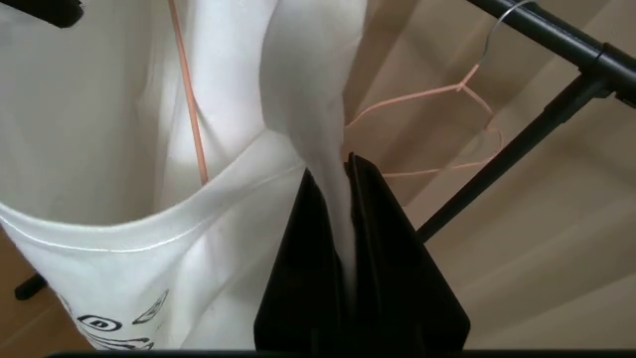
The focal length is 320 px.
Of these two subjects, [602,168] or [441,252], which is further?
[441,252]

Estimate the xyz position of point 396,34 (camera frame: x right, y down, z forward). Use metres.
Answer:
(0.132, -0.240, 0.519)

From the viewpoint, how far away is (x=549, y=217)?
1.847 feet

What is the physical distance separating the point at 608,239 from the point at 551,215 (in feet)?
0.294

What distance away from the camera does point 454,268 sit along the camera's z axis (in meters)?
0.743

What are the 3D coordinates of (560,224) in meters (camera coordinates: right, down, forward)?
(0.436, 0.078, 0.557)

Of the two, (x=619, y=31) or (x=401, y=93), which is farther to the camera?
(x=401, y=93)

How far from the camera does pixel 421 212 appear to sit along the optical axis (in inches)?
27.91

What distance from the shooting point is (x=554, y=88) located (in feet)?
1.560

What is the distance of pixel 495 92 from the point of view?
1.676ft

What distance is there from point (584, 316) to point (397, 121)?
0.533 meters

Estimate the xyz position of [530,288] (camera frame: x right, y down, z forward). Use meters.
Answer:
(0.447, 0.226, 0.655)

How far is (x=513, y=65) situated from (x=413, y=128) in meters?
0.189

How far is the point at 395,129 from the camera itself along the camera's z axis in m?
0.625

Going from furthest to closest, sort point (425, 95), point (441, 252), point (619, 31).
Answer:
point (441, 252) > point (425, 95) > point (619, 31)

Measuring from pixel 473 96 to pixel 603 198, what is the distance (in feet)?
0.859

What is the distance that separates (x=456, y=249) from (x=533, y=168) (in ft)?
0.828

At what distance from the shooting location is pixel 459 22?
474 millimetres

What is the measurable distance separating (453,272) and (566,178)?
331 millimetres

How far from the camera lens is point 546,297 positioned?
643 mm

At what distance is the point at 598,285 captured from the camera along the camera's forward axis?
1.882 ft

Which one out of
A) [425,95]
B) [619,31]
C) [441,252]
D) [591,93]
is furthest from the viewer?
[441,252]
